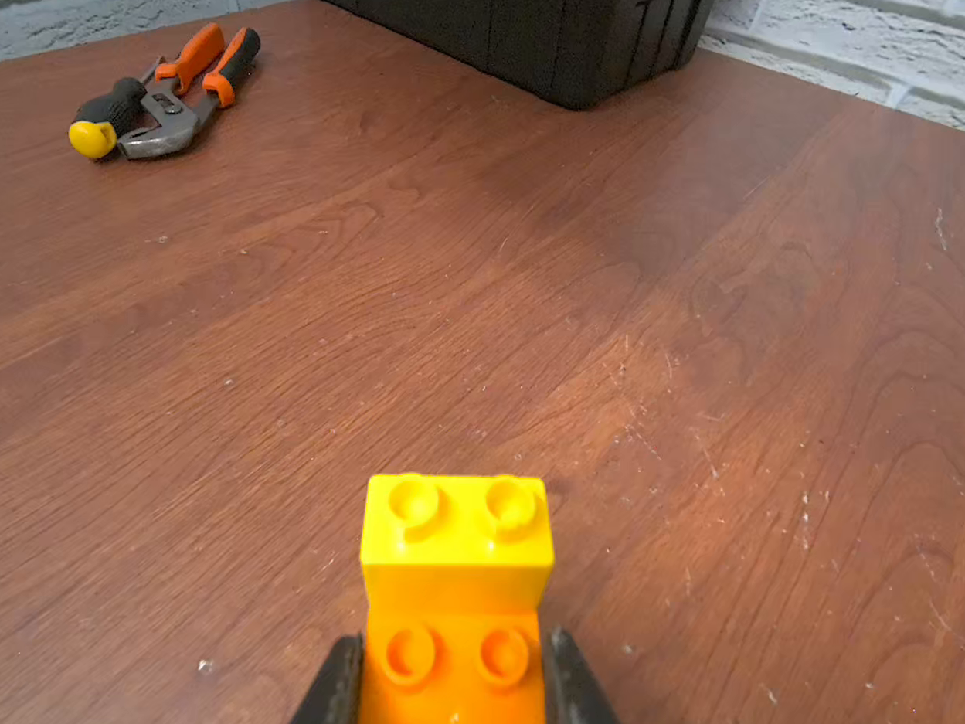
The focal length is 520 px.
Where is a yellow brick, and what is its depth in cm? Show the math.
Position in the image: (455, 538)
Edge pixels: (362, 543), (552, 545)
Size in the image = sqrt((552 - 362)^2 + (545 - 543)^2) = 190 px
True size: about 3.1 cm
Distance from the camera = focal length * true size / size in the image = 520 * 3.1 / 190 = 8.5 cm
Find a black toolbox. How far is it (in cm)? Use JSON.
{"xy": [569, 4], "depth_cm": 36.6}
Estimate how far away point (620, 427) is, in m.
0.21
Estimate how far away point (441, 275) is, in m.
0.26
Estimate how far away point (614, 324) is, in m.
0.25
